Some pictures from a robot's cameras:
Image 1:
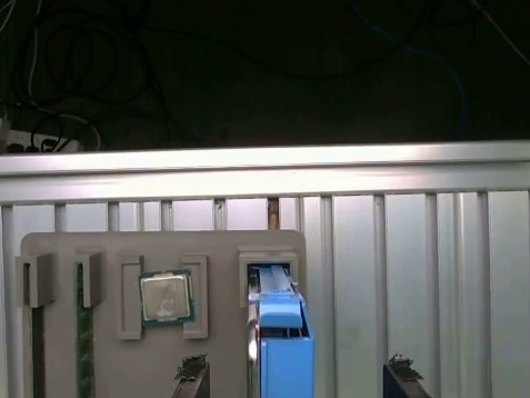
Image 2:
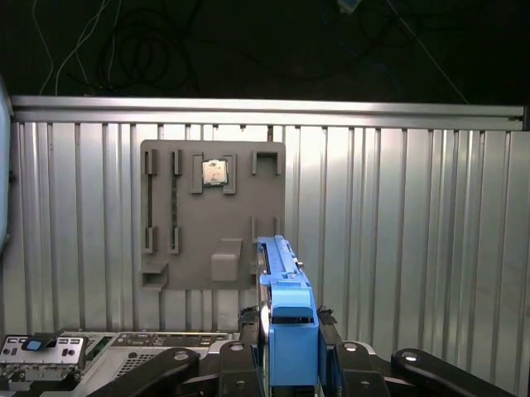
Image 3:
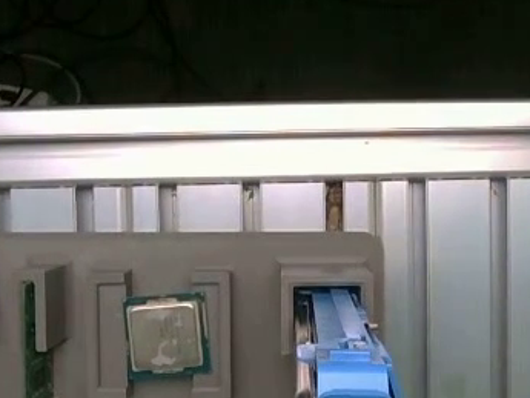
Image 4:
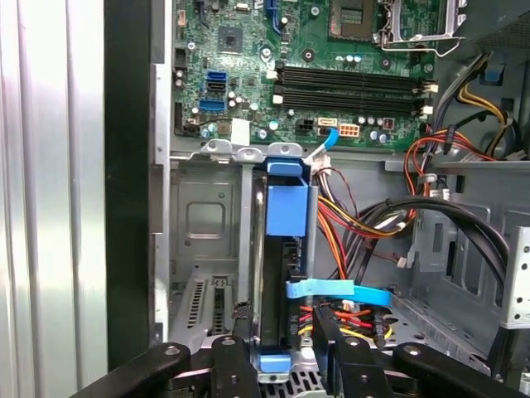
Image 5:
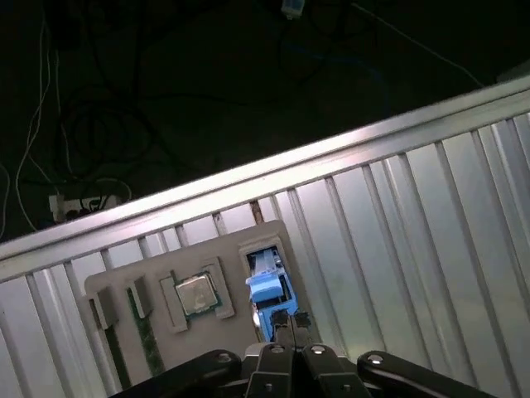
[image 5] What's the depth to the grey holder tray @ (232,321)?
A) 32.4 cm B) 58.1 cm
A)
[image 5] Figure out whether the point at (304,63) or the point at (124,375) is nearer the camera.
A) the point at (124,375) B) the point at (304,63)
A)
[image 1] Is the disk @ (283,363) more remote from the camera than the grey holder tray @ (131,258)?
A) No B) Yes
A)
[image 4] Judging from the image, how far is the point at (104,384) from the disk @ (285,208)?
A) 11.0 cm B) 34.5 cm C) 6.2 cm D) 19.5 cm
A)
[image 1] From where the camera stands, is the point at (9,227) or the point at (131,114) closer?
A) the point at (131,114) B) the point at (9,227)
B)
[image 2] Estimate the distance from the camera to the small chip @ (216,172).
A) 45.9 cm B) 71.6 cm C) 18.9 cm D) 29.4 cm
A)
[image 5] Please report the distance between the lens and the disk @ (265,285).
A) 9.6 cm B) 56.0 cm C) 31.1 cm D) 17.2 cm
D)
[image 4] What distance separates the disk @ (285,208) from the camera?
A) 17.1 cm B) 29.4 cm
A)
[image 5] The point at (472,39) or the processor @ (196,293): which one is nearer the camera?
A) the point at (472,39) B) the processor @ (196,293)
B)
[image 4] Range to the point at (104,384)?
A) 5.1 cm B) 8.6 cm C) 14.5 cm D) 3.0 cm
B)
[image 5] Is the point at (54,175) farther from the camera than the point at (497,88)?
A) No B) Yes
B)
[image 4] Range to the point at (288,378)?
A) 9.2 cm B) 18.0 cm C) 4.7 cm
B)
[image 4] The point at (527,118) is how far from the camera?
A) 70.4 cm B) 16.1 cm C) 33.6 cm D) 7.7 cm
C)
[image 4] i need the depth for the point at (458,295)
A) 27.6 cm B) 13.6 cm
A)
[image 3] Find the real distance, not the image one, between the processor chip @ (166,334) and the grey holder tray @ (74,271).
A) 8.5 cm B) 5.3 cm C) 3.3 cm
B)
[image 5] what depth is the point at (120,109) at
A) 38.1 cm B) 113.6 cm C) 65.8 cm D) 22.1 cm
B)
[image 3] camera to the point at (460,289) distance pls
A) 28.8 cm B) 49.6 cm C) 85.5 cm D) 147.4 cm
A)
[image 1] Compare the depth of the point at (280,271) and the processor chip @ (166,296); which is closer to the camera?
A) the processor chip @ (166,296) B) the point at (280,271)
B)
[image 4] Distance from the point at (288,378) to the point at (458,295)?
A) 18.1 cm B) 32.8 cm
A)
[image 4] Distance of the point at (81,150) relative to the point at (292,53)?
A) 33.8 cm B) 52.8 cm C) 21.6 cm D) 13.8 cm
C)
